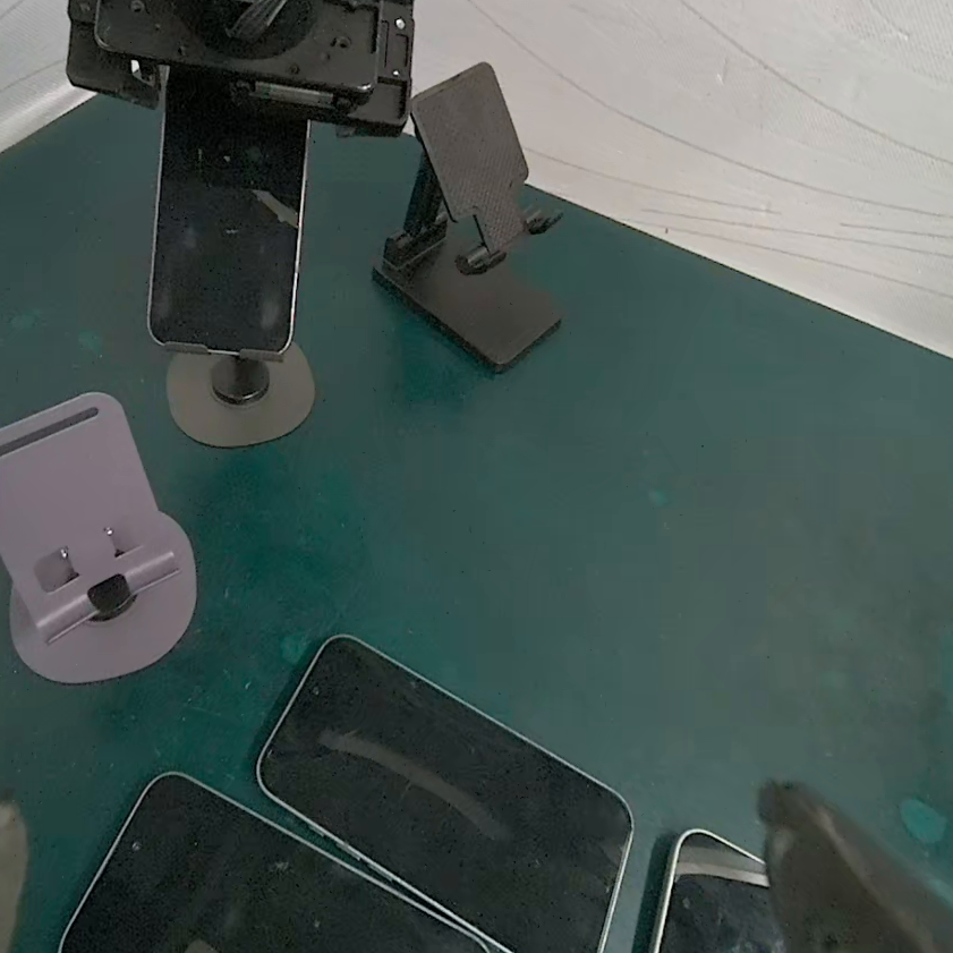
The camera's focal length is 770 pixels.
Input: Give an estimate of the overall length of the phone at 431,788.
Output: Approx. 14.9 cm.
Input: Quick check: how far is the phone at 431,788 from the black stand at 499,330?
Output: Approx. 25.6 cm.
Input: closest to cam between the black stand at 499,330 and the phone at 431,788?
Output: The phone.
